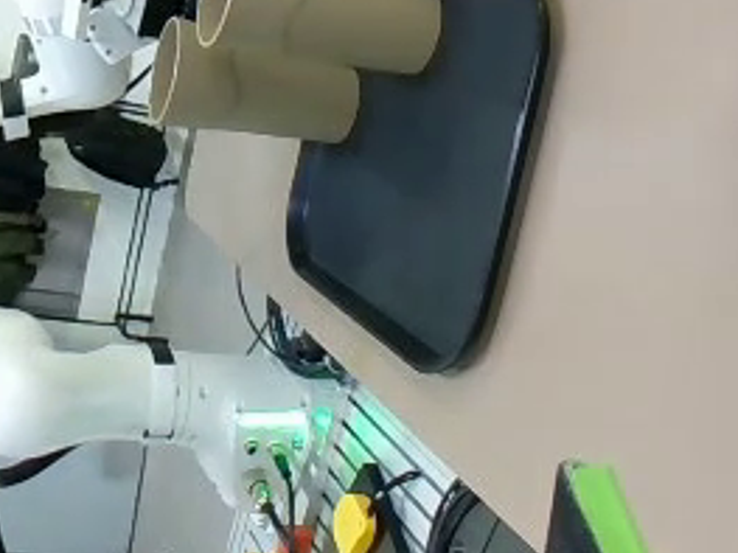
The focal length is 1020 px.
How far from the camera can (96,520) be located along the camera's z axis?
4.501 m

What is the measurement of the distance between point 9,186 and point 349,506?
3.364 meters

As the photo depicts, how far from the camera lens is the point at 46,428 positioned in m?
1.019

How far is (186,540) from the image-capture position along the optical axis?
3.842 meters

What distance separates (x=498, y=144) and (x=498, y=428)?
0.171 m

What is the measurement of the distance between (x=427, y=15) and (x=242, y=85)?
156mm

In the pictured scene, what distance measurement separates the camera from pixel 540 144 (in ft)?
1.919

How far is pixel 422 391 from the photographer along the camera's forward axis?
673 millimetres

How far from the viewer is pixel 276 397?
113.9 cm

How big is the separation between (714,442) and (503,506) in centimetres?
16.7

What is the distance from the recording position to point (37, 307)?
14.662 feet

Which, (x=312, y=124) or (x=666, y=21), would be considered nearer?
(x=666, y=21)

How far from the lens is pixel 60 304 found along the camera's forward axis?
14.780 feet

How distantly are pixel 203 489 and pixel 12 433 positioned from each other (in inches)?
111.13

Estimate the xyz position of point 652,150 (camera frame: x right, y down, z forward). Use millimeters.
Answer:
(142, -61, 494)

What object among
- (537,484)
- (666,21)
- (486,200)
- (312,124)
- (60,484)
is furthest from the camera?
(60,484)

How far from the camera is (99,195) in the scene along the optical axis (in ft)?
14.648

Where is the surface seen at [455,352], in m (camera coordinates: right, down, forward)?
(0.053, 0.046, 0.616)

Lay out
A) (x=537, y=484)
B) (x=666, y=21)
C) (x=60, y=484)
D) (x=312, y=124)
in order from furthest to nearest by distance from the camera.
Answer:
(x=60, y=484), (x=312, y=124), (x=537, y=484), (x=666, y=21)

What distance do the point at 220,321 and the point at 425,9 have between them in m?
3.122

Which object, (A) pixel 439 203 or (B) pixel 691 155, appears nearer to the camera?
(B) pixel 691 155

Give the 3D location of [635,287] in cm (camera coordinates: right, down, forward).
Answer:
(13.3, 0.7, 49.5)

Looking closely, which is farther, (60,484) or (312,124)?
(60,484)
